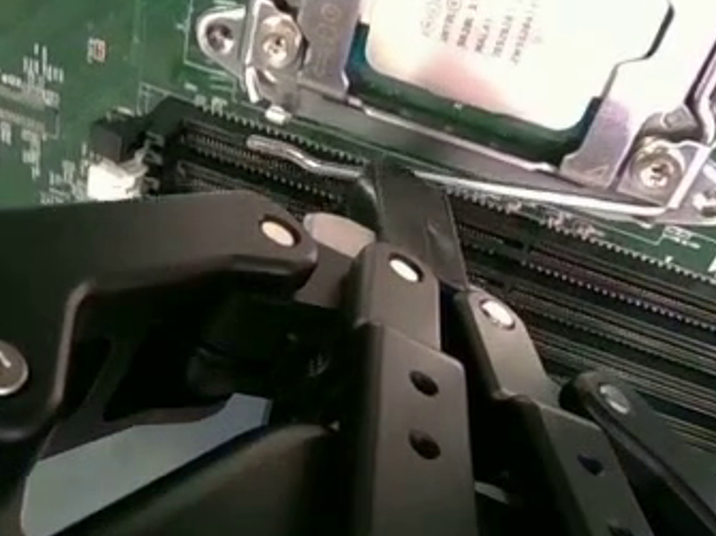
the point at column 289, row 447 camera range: 8 cm
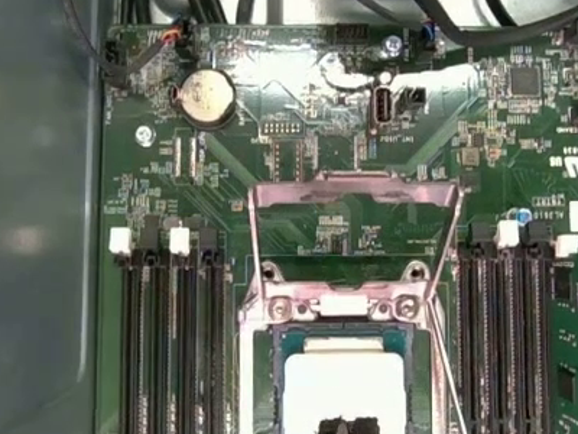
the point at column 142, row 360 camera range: 21 cm
